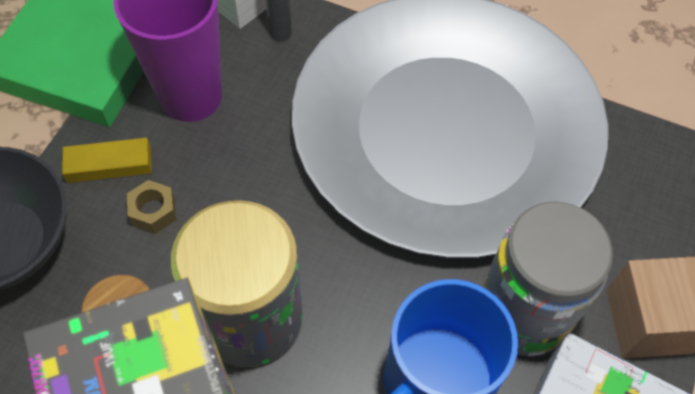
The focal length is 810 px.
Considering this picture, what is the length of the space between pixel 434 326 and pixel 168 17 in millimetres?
305

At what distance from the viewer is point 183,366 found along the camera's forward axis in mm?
281

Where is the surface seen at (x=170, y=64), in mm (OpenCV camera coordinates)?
(-125, -93, 579)

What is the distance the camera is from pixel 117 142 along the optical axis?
0.627 m

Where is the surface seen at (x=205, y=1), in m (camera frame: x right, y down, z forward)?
(-0.104, -0.142, 0.599)

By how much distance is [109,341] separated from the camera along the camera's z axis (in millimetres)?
285

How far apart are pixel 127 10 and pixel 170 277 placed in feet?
0.631

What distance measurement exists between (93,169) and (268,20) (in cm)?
18.9

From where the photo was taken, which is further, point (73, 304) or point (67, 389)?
point (73, 304)

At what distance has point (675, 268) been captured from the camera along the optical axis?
542mm

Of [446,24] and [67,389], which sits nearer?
[67,389]

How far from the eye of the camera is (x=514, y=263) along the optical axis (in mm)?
478

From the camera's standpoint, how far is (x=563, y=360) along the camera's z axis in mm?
517

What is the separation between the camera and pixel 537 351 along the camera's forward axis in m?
0.552

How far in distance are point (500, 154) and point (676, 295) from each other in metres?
0.176

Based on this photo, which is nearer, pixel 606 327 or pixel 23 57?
pixel 606 327

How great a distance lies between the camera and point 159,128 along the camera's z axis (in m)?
0.652
